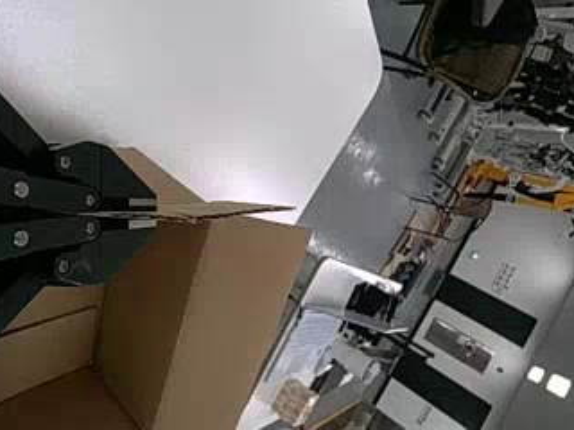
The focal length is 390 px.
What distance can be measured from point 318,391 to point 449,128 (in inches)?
128.89

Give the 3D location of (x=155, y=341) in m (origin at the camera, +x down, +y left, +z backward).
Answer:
(0.088, 0.091, -0.275)

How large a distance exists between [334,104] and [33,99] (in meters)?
0.37

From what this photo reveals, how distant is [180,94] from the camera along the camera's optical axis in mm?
352

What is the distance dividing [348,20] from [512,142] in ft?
15.38

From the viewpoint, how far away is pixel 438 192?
15.748ft

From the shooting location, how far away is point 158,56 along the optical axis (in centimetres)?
32.1

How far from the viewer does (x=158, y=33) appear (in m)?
0.31

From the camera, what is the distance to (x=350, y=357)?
1467mm

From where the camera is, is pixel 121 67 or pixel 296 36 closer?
pixel 121 67

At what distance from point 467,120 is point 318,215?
7.970 feet

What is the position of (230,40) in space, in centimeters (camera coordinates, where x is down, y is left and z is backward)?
(-16.4, 5.2, -36.5)

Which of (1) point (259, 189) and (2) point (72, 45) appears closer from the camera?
(2) point (72, 45)

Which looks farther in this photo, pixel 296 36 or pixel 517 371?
pixel 517 371

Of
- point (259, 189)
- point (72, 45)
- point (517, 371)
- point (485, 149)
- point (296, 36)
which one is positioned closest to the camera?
point (72, 45)

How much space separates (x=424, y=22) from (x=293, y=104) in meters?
1.38

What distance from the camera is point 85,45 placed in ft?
0.91

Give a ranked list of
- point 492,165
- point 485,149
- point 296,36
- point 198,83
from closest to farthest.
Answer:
point 198,83, point 296,36, point 485,149, point 492,165

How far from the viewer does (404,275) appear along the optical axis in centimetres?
527.1

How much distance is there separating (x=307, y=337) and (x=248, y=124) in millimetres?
905

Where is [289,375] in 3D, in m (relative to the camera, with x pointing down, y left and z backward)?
(0.508, -0.010, -1.228)

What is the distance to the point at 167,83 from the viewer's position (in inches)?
13.31

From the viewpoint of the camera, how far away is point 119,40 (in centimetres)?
29.3
